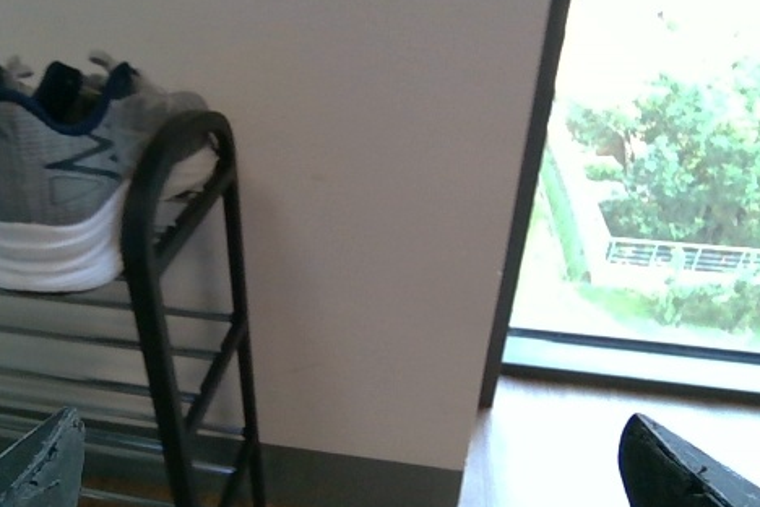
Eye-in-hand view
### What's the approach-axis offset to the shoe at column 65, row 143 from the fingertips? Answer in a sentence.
The axial distance from the jaws to the shoe at column 65, row 143 is 11.2 inches.

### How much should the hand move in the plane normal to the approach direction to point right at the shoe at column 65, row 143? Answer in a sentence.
To line the gripper up with the shoe at column 65, row 143 in its own frame, it should move 5.6 inches left and 1.8 inches down.

